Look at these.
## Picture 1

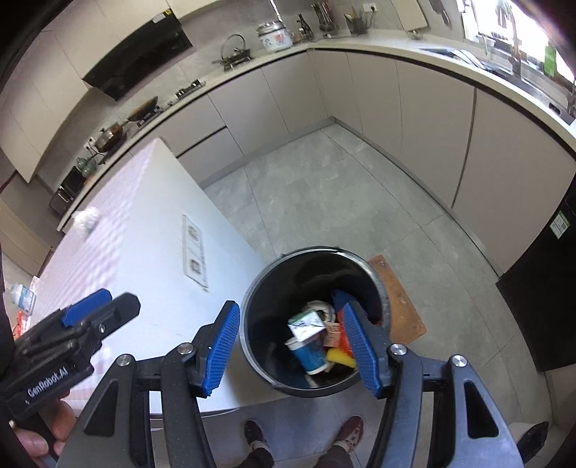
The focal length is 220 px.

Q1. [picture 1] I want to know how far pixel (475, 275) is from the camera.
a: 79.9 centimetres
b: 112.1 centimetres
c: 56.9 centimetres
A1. a

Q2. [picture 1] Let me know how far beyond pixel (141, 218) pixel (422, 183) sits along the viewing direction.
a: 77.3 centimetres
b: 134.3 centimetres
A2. a

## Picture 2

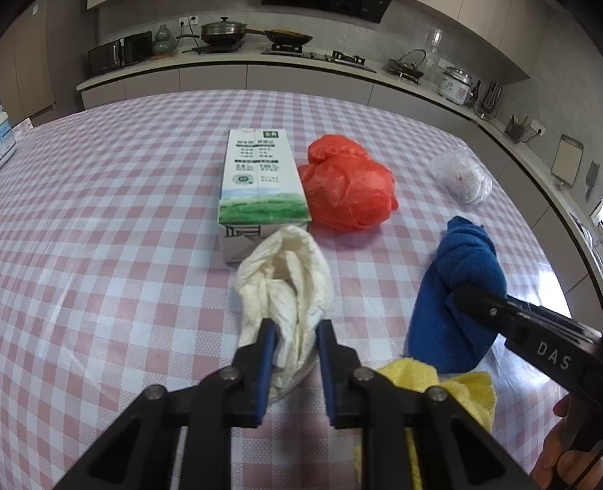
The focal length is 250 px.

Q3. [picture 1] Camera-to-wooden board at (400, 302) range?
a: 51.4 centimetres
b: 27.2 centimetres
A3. a

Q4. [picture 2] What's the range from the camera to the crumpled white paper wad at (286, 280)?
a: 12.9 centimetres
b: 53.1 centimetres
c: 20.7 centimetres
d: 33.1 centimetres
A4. a

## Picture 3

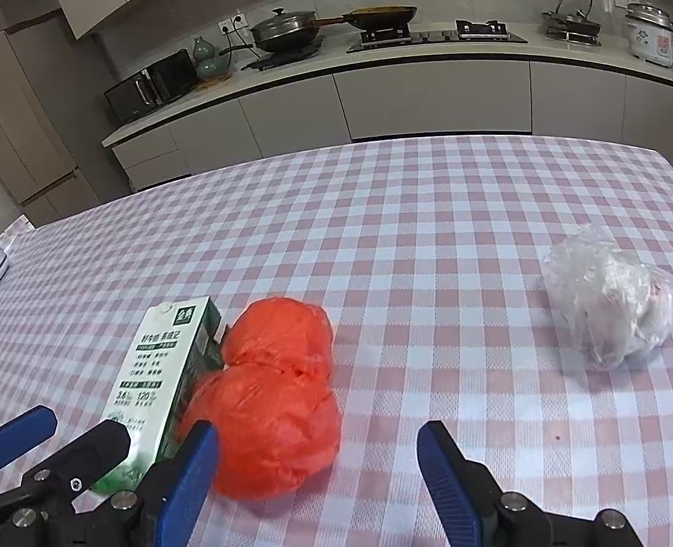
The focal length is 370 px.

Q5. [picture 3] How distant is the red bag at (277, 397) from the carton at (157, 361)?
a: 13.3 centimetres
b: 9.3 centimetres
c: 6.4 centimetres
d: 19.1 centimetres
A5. b

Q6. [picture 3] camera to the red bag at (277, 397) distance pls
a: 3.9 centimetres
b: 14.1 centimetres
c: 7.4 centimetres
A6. b

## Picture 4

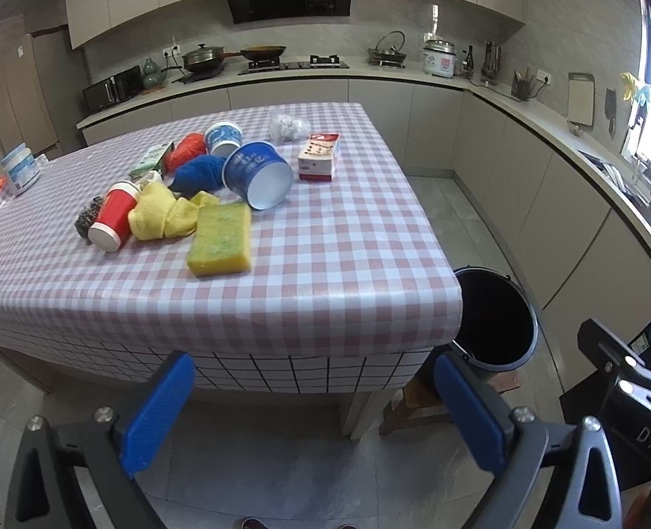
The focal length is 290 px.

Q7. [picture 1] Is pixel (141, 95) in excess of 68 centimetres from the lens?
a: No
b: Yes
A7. b

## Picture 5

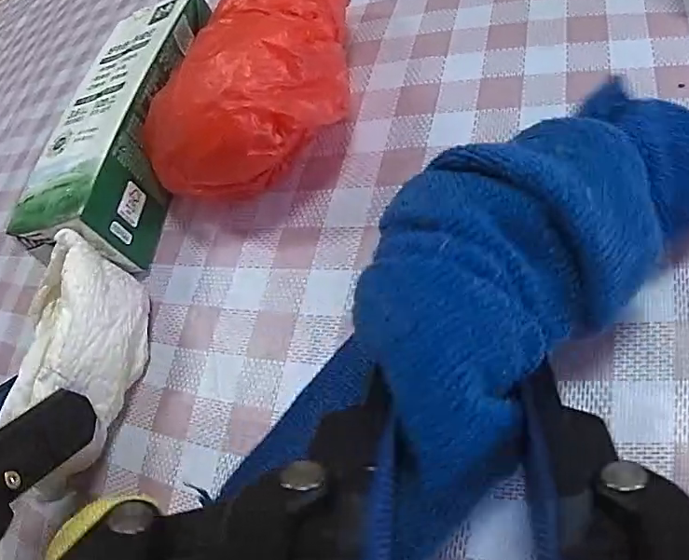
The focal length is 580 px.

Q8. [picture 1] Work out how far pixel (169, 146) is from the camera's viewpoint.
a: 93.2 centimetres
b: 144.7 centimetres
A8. b

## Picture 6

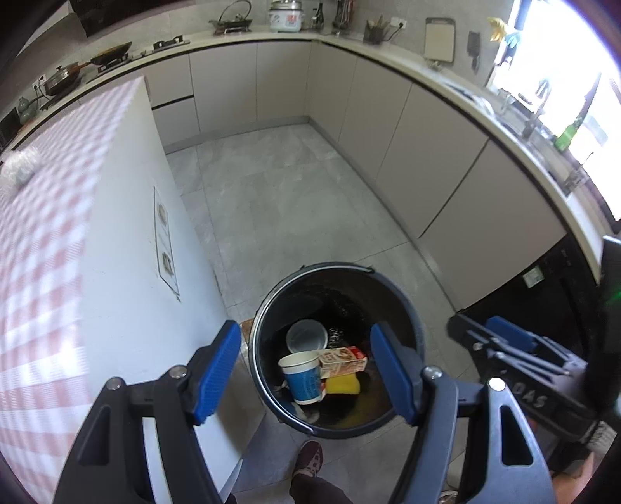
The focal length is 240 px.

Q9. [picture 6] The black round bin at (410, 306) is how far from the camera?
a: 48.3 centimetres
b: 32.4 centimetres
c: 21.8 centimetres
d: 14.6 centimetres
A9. b

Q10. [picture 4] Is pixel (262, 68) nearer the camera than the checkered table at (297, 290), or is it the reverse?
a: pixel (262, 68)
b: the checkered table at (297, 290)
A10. b

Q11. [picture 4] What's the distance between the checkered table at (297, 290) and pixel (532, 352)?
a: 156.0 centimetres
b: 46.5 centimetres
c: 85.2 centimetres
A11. b

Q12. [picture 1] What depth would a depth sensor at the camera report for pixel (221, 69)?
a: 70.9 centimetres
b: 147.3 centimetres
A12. b

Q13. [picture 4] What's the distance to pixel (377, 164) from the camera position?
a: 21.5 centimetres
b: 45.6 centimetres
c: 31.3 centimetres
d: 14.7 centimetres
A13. b

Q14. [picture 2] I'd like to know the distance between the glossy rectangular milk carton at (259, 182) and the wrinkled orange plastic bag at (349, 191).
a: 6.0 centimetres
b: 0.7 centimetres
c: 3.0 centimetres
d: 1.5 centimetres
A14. a

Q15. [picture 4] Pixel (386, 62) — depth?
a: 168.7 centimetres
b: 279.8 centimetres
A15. a

